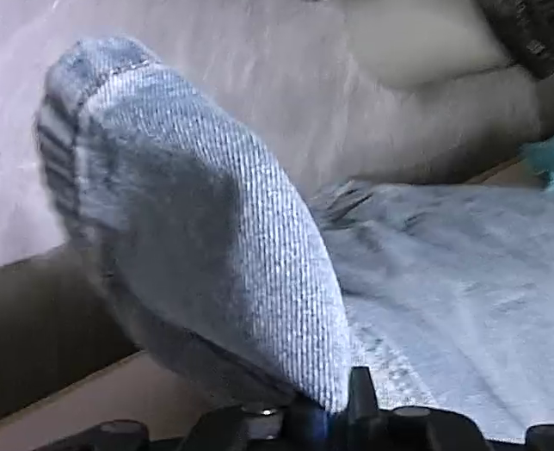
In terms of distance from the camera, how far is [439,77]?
2.708 ft

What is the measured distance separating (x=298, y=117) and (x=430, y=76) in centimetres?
20.9

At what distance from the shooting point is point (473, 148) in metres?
1.051

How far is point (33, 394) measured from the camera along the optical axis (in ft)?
1.619

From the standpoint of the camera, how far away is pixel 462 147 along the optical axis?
40.37 inches

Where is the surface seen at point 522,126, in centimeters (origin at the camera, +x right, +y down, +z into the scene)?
(49.3, -20.1, 121.4)

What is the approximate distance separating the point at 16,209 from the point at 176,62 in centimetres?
23.0

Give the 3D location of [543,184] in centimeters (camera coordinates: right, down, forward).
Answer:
(21.6, -3.4, 48.8)

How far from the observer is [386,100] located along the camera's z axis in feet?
2.896

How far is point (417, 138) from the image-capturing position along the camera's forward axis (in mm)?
929

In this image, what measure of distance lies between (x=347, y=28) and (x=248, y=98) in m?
0.221

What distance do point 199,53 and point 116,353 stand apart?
0.313m

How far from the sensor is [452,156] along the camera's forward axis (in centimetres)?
99.9

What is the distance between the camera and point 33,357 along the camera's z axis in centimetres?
49.7

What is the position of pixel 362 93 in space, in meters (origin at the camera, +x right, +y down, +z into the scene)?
(0.114, -0.178, 0.844)

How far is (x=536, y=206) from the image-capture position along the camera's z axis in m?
0.407

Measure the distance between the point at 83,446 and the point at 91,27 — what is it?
21.19 inches
